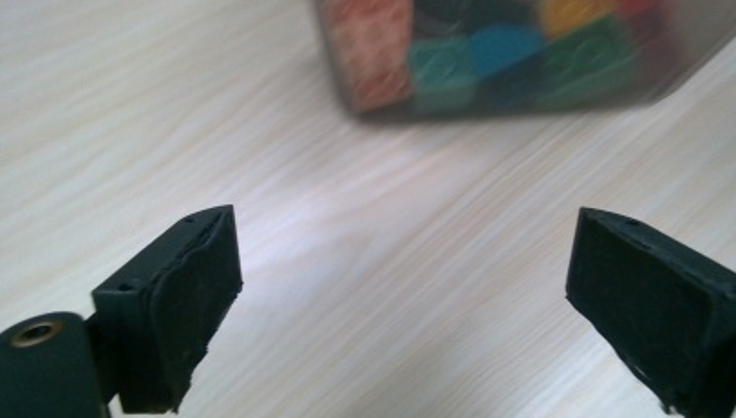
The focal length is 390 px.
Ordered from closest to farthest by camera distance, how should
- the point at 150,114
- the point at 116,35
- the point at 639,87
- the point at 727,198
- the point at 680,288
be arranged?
the point at 680,288 → the point at 727,198 → the point at 639,87 → the point at 150,114 → the point at 116,35

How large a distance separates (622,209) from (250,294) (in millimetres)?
187

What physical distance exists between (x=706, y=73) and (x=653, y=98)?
0.04 m

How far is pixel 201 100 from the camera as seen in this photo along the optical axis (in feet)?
0.79

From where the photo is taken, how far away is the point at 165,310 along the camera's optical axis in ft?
0.22

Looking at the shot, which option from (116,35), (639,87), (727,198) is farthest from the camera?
(116,35)

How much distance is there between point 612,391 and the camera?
158mm

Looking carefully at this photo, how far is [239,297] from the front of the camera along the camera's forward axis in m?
0.18

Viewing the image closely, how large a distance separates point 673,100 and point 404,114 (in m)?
0.16

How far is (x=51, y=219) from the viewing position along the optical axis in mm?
207

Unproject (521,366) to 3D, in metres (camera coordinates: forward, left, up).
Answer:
(0.164, -0.064, -0.066)

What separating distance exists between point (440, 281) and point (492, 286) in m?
0.02

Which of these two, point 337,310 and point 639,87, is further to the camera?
point 639,87

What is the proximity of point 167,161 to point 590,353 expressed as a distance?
0.23 m

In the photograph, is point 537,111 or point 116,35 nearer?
point 537,111

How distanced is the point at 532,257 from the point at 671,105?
0.13m

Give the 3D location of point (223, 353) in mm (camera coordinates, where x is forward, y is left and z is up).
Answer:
(172, 63, -63)

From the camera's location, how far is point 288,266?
0.19 m

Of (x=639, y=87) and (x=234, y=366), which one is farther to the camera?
(x=639, y=87)

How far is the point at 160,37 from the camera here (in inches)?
10.67

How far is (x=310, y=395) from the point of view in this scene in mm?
163

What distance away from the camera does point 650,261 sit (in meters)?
0.07

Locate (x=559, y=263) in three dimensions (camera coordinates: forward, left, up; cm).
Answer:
(18.3, -9.0, -2.5)
